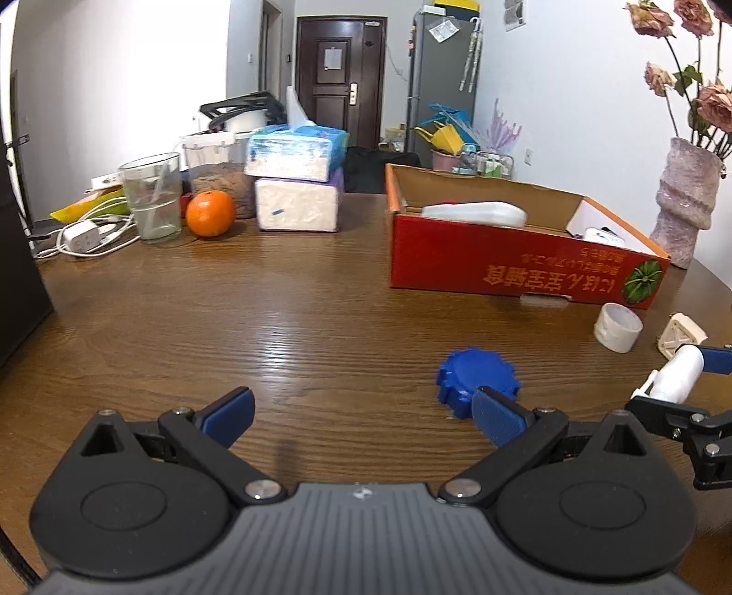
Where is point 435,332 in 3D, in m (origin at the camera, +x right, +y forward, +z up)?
(0.055, 0.261, -0.021)

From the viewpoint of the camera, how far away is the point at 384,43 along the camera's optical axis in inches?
135.85

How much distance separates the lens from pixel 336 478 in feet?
0.52

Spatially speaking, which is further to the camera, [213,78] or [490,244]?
[213,78]

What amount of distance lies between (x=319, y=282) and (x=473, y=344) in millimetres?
148

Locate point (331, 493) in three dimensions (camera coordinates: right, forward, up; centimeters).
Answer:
(-0.6, 5.8, -3.6)

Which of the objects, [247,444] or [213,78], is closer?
[247,444]

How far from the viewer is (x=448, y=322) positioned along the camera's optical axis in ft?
0.89

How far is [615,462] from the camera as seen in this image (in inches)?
2.22

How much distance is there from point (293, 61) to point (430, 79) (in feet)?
7.51

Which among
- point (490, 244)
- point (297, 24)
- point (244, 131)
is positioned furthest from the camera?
point (297, 24)

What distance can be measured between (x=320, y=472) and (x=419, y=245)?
0.19 meters

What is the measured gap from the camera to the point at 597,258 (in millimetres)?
274

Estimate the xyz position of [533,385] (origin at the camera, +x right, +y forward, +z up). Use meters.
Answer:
(0.118, 0.214, -0.056)

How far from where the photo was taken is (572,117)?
1.14 metres

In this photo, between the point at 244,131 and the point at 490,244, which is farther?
the point at 244,131

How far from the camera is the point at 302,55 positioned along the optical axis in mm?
3561

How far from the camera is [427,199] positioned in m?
0.48

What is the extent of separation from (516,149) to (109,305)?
2.11 metres

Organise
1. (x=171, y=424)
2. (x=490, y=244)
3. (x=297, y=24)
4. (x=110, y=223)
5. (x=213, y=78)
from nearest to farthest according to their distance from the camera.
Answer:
(x=171, y=424), (x=490, y=244), (x=110, y=223), (x=213, y=78), (x=297, y=24)

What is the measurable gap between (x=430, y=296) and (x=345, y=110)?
451.8cm

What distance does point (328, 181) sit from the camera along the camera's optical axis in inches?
15.24

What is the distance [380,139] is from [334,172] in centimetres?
432.0
